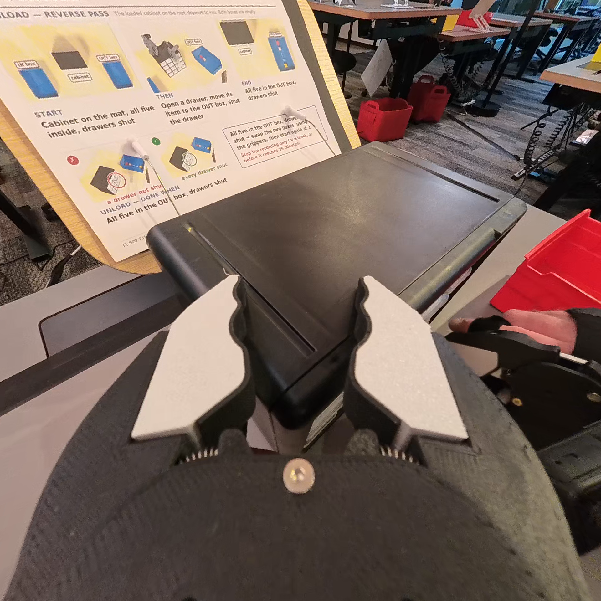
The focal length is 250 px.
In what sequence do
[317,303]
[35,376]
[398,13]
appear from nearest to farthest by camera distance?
[317,303], [35,376], [398,13]

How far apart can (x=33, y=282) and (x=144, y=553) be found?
1779mm

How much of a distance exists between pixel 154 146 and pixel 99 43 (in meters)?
0.078

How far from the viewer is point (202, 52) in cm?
23.9

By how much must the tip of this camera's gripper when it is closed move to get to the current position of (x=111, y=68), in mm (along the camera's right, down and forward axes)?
(-153, -177, 61)

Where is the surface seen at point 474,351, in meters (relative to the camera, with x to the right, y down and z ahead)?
(0.144, 0.042, 0.208)

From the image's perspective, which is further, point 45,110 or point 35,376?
point 35,376

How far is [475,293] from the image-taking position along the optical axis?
1.420ft

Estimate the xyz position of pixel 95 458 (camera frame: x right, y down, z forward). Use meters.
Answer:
(-0.045, 0.035, 0.055)

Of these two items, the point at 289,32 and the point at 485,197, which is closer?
the point at 485,197

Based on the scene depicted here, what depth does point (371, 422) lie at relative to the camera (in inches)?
2.67

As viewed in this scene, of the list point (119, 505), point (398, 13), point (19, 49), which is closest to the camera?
point (119, 505)

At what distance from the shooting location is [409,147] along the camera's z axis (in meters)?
2.464

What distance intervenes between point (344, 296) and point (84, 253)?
5.827ft

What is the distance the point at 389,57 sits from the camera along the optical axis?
266.3 cm

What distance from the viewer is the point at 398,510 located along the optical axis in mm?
45

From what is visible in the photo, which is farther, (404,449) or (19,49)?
(19,49)

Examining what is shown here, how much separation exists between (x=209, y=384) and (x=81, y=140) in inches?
9.47

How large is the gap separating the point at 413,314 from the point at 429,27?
10.025ft

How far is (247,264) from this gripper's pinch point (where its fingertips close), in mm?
36

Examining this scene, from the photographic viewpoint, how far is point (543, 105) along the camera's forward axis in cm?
351.8

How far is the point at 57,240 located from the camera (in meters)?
1.438

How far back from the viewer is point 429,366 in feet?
0.252

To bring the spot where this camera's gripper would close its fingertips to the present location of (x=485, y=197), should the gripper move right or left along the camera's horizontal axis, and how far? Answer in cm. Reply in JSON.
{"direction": "right", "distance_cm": 15.5}

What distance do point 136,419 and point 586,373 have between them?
9.44 inches

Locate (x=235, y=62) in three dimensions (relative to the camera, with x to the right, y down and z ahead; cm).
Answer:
(-6.6, -24.1, 25.5)

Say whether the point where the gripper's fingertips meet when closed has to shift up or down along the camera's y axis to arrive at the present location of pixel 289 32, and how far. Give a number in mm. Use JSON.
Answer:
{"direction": "up", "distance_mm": 293}
